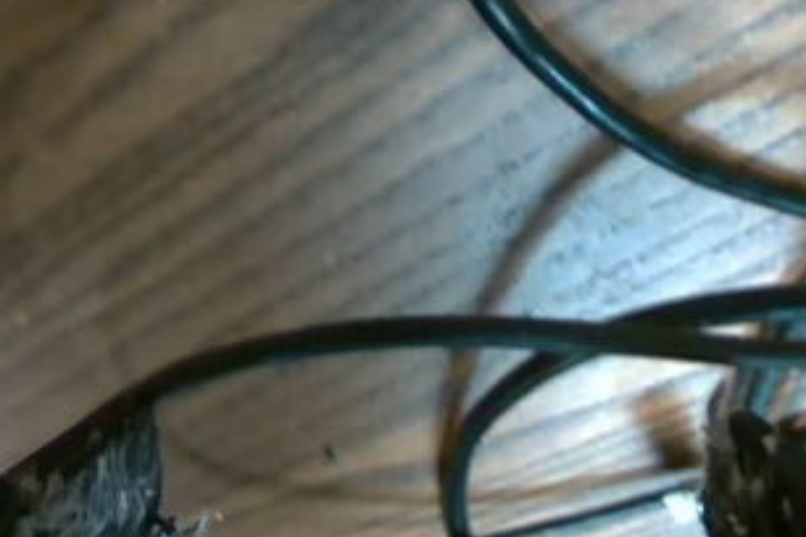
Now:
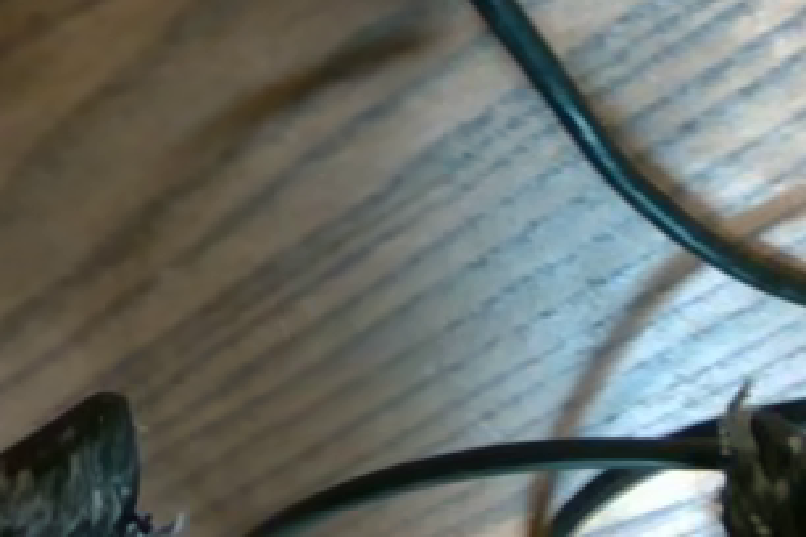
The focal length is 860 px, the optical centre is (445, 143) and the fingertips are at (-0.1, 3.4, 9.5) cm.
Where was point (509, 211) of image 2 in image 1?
[410, 86]
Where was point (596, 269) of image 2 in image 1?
[507, 152]
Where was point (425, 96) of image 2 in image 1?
out of view
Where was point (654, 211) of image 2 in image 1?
[568, 89]
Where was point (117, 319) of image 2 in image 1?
out of view
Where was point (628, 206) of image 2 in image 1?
[539, 83]
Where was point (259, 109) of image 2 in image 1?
out of view
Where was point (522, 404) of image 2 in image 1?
[432, 298]
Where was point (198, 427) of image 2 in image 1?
[83, 319]
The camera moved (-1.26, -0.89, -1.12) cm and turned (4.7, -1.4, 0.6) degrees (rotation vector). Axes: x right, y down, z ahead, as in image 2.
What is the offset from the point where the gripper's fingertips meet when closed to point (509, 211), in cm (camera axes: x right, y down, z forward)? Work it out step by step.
Match in image 1: (410, 86)
Lens distortion: small
With the camera's turn undone = (410, 86) rotated by (-4.7, 1.4, -0.6) degrees = (431, 157)
Shift in x = 431 - 509 = -78 px
Pixels from centre = 431 - 445 = -14 px
Depth = (focal length * move right - pixels from centre * move ahead) / shift = (860 * (-1.26) - (-14) * (-1.12)) / (-78) = (-1083.6 - 15.68) / (-78) = -1099.28 / (-78) = 14.1 cm
Right of the camera = (x - centre x) * depth / focal length = (509 - 445) * 14.1 / 860 = 1.0 cm
Down from the camera = (y - centre y) * depth / focal length = (211 - 143) * 14.1 / 860 = 1.1 cm
From the fingertips = (right, down, depth) - fingertips = (1.0, 1.1, 14.1) - (-0.1, 3.4, 9.5) = (1.1, -2.3, 4.6) cm
Between the fingers? no
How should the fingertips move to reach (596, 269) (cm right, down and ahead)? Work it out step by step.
Match in image 1: (507, 152)
Lens distortion: small
With the camera's turn undone = (507, 152) rotated by (-4.7, 1.4, -0.6) degrees = (529, 222)
Shift in x = 529 - 596 = -67 px
Pixels from centre = 529 - 445 = 84 px
Depth = (focal length * move right - pixels from centre * move ahead) / shift = (860 * (-1.26) - 84 * (-1.12)) / (-67) = (-1083.6 - (-94.08)) / (-67) = -989.52 / (-67) = 14.8 cm
Right of the camera = (x - centre x) * depth / focal length = (596 - 445) * 14.8 / 860 = 2.6 cm
Down from the camera = (y - centre y) * depth / focal length = (269 - 143) * 14.8 / 860 = 2.2 cm
From the fingertips = (right, down, depth) - fingertips = (2.6, 2.2, 14.8) - (-0.1, 3.4, 9.5) = (2.7, -1.2, 5.3) cm
Between the fingers? no
